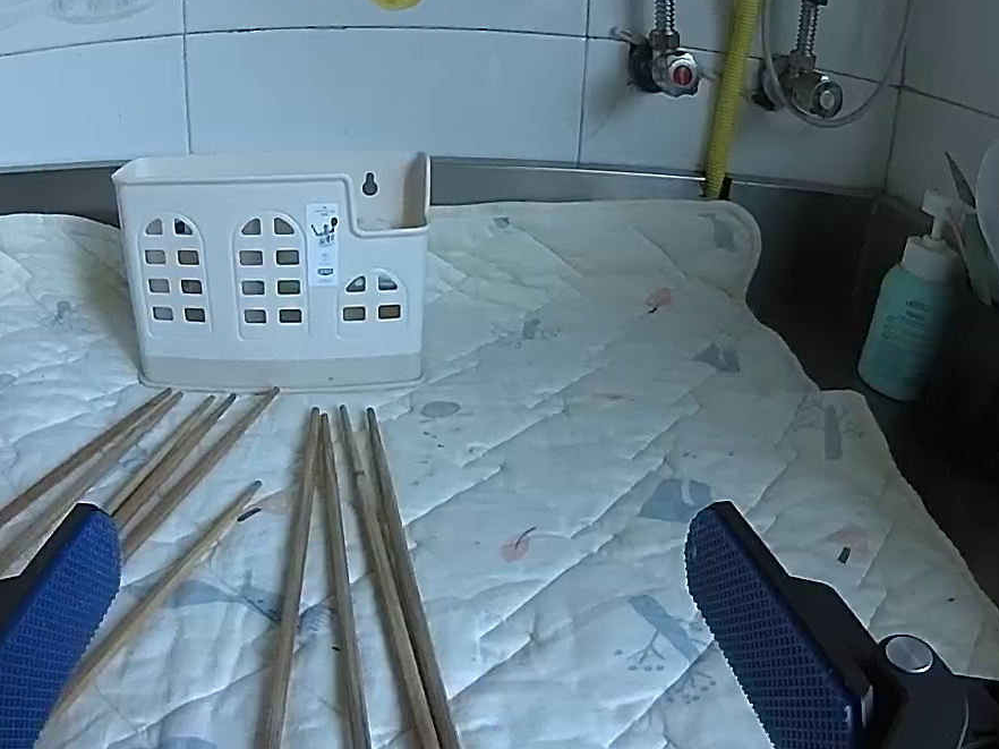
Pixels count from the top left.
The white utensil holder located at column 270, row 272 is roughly 18.8cm across.
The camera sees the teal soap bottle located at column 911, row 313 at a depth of 42.0cm.
